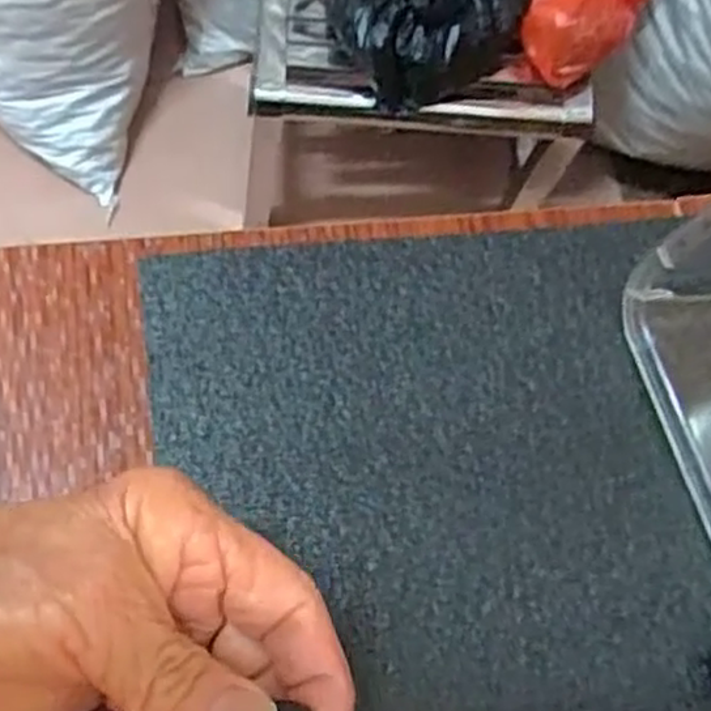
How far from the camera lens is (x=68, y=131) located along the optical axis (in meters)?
0.89

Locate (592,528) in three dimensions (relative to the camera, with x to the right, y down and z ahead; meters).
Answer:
(0.079, 0.060, 0.306)

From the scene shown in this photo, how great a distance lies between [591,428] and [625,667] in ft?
0.27

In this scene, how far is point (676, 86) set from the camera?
87.7 centimetres

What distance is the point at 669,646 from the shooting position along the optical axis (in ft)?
0.97

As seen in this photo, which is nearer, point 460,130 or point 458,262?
point 458,262

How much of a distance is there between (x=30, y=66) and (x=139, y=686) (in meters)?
0.77

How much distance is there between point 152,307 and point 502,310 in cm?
12.7

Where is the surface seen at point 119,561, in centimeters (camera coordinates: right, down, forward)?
(-5.6, 4.9, 19.7)

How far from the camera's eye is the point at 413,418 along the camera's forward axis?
0.31m

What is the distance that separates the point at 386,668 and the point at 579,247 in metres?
0.17

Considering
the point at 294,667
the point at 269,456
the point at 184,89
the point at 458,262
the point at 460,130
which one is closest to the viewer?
the point at 294,667

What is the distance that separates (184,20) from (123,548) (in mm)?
882

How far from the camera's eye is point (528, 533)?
30.1 cm

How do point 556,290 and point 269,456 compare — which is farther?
point 556,290

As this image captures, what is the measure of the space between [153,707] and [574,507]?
0.17m

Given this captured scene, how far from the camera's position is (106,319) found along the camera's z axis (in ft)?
1.04

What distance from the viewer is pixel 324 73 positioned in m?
0.78

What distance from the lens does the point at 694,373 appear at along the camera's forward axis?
0.33 m

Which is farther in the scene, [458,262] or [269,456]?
[458,262]

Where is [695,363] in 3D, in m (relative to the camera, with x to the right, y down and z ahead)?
(0.119, 0.005, 0.333)

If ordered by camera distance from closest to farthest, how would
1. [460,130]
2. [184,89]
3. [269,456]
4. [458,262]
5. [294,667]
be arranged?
1. [294,667]
2. [269,456]
3. [458,262]
4. [460,130]
5. [184,89]

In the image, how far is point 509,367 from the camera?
32.4 cm
